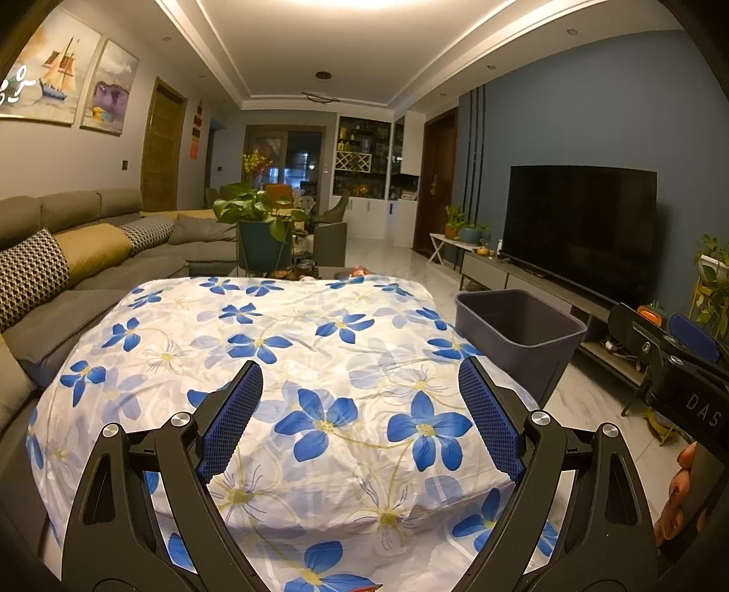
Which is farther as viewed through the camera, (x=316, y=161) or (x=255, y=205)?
(x=316, y=161)

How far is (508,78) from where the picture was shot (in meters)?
1.971

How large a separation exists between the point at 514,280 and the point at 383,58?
302.0 centimetres

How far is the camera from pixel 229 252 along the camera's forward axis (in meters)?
1.715

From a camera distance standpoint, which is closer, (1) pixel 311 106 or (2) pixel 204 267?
(2) pixel 204 267

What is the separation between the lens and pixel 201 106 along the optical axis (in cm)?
298.7

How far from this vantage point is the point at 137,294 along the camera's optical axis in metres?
0.499

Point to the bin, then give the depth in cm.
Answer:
(520, 335), 60.9 cm

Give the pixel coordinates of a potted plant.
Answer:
(264,228)

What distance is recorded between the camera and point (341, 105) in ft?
14.316

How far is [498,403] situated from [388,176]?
17.452 ft

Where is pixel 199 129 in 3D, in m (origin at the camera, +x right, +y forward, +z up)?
(-2.483, 3.179, 2.480)

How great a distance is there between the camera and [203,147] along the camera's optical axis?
3.521 m

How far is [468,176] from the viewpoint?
3.048 metres

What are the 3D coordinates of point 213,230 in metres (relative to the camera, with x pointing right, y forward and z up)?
(-1.183, 1.968, 0.489)

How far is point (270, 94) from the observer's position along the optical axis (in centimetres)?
381.3

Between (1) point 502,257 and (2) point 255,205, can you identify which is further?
(1) point 502,257

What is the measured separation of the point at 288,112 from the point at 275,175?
1.274 m

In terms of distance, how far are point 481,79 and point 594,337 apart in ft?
9.787
